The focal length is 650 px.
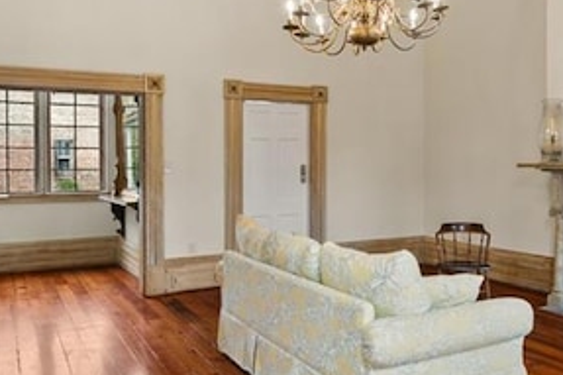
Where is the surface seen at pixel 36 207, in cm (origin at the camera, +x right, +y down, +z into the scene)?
(-297, 24, 864)

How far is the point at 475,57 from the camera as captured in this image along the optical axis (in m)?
7.11

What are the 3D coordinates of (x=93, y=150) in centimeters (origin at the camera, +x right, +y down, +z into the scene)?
(-249, -51, 933)

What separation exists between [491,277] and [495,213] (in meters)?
0.71

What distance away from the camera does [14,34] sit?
6239 millimetres

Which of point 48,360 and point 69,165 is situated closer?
point 48,360

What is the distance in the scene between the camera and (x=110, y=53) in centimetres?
655

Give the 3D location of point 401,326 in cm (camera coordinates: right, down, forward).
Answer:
(54, 63, 288)

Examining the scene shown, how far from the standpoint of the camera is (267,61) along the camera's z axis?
7.19 meters

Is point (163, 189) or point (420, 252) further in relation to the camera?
point (420, 252)

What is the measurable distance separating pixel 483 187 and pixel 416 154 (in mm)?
1246

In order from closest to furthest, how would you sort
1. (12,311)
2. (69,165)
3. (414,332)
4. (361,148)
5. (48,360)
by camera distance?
1. (414,332)
2. (48,360)
3. (12,311)
4. (361,148)
5. (69,165)

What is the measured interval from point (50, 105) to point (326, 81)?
12.7 ft

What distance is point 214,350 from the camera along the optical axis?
4.84 m

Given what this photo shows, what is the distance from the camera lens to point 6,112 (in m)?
9.02

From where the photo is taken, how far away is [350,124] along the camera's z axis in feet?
25.1

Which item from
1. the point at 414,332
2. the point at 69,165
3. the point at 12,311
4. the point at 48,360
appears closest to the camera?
the point at 414,332

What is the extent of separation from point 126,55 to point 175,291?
2.38 metres

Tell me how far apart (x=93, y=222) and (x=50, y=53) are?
3.07 meters

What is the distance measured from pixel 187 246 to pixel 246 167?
104 cm

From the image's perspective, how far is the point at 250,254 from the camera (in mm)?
4402

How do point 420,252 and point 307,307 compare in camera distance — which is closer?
point 307,307

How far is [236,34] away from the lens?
705cm
